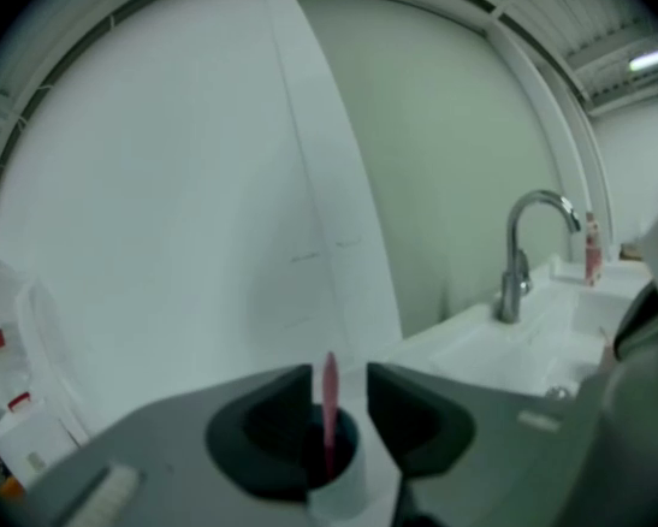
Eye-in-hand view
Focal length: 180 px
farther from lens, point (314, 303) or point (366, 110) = point (366, 110)
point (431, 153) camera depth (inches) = 17.9
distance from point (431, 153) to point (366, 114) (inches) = 8.6
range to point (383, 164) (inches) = 17.1
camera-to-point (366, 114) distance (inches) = 16.9
